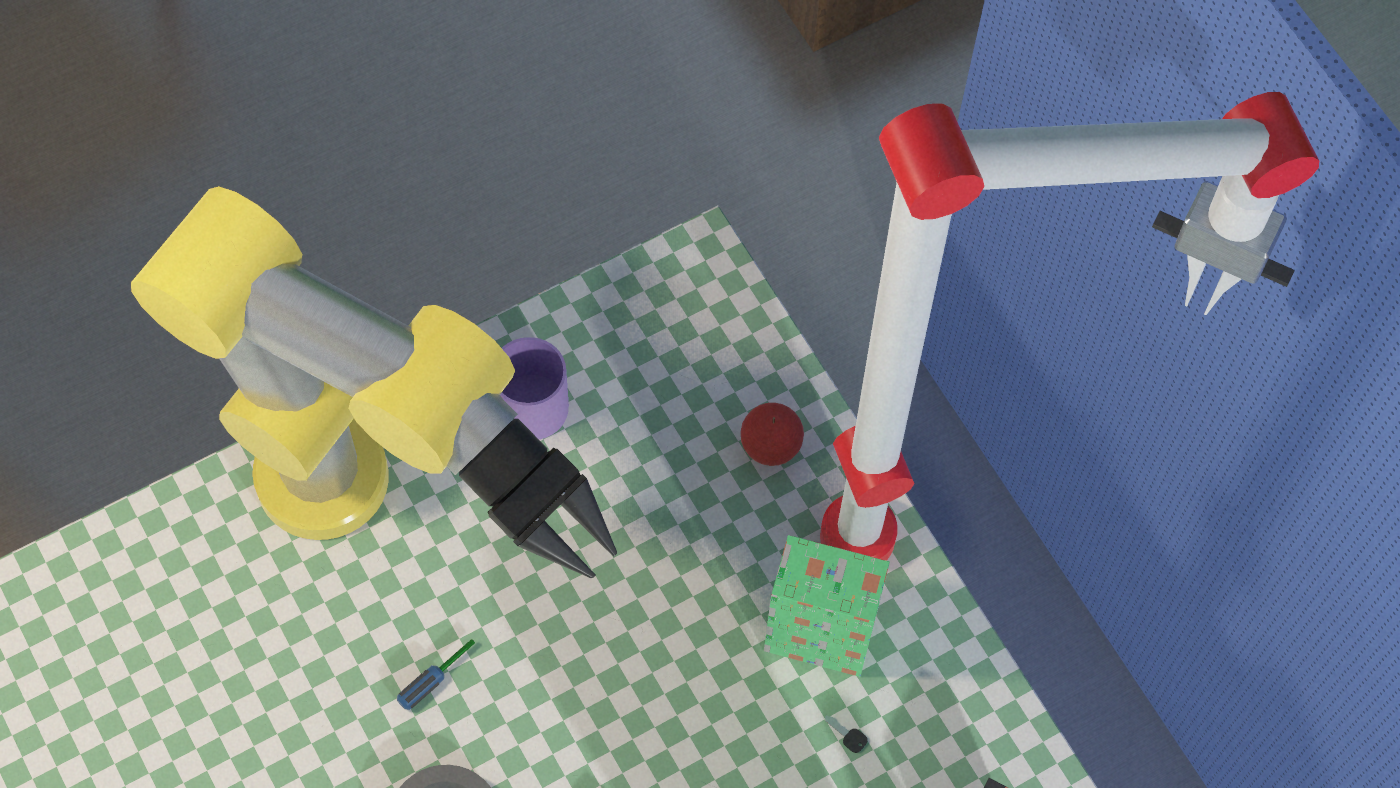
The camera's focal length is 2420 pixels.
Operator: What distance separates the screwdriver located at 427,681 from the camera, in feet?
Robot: 7.9
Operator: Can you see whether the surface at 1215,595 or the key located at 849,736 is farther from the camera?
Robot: surface at 1215,595
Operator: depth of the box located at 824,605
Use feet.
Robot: 7.5
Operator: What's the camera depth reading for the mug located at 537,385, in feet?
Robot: 8.4
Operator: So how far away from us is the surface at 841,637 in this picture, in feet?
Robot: 7.7
